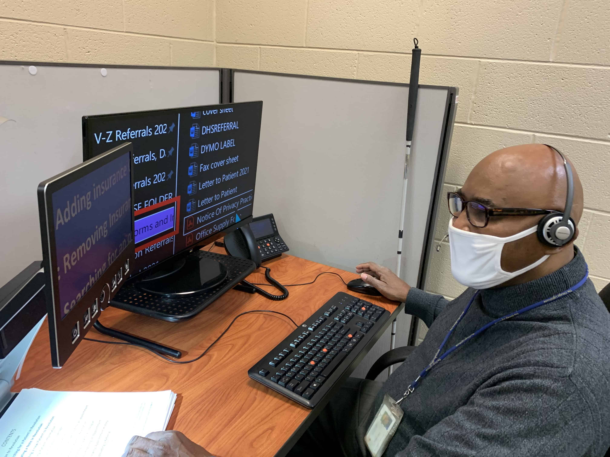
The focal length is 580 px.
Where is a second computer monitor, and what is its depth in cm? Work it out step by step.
Location: (183, 171)
Edge pixels: (133, 233), (261, 103)
Span in pixels = √((261 - 133)² + (233 - 103)²) = 182 px
Actual span ≈ 41.5 cm
Depth = focal length × actual span / span in pixels = 580 × 41.5 / 182 = 132.3 cm
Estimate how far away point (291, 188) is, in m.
1.846
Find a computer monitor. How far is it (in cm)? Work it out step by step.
Location: (85, 243)
Edge pixels: (60, 367), (102, 153)
Span in pixels = √((102 - 60)² + (367 - 153)²) = 218 px
Actual span ≈ 38.0 cm
Depth = focal length × actual span / span in pixels = 580 × 38.0 / 218 = 101.1 cm
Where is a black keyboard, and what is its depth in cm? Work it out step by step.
Location: (321, 349)
Edge pixels: (268, 387), (377, 305)
Span in pixels = √((377 - 268)² + (387 - 305)²) = 136 px
Actual span ≈ 29.2 cm
Depth = focal length × actual span / span in pixels = 580 × 29.2 / 136 = 124.5 cm
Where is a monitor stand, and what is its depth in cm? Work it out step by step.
Location: (174, 287)
Edge pixels: (121, 339), (213, 259)
Span in pixels = √((213 - 121)² + (339 - 259)²) = 122 px
Actual span ≈ 28.7 cm
Depth = focal length × actual span / span in pixels = 580 × 28.7 / 122 = 136.4 cm
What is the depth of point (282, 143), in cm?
181.2
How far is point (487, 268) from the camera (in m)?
1.100
